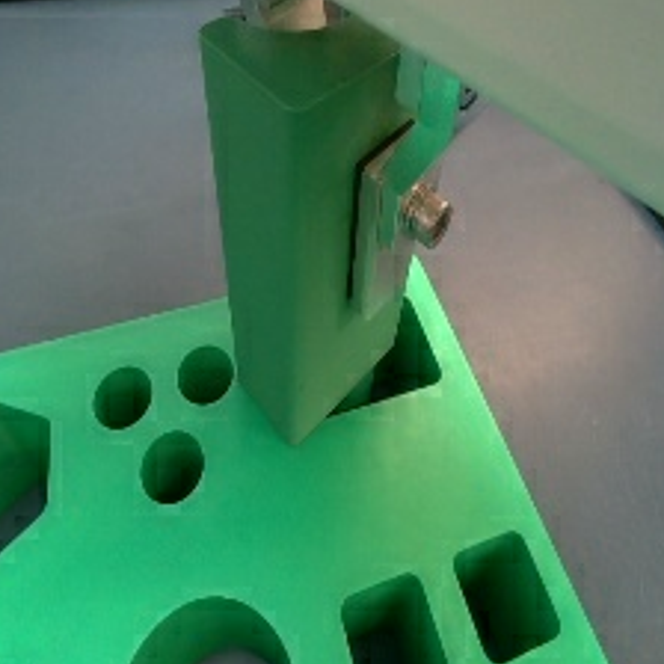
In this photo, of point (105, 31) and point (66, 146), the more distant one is point (105, 31).
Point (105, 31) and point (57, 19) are five centimetres apart.
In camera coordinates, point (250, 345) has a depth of fourteen centimetres.
